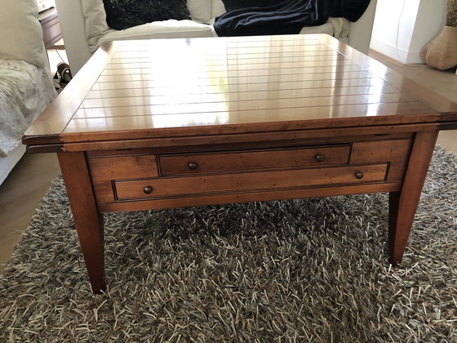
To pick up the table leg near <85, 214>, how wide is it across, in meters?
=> around 0.065 m
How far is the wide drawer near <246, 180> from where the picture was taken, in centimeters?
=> around 137.6 cm
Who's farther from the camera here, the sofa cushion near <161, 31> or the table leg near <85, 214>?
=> the sofa cushion
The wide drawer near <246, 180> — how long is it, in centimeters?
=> around 65.3 cm
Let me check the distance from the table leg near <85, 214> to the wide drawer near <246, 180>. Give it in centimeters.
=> around 38.8 cm
